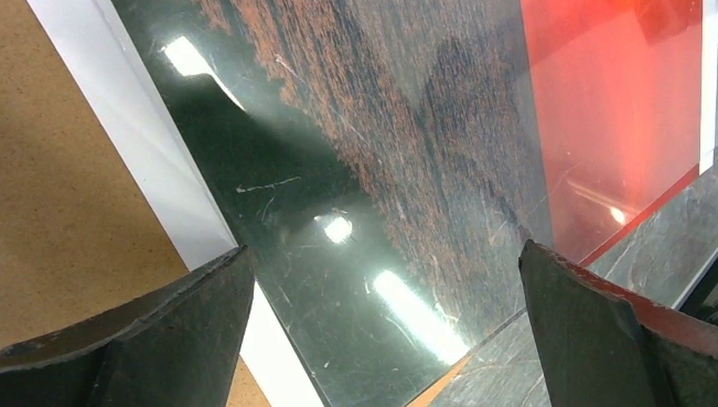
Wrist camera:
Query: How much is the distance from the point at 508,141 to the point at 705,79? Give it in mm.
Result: 165
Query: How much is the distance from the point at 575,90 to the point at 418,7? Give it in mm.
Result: 94
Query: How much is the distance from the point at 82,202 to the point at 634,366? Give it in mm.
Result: 131
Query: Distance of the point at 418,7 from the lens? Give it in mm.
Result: 158
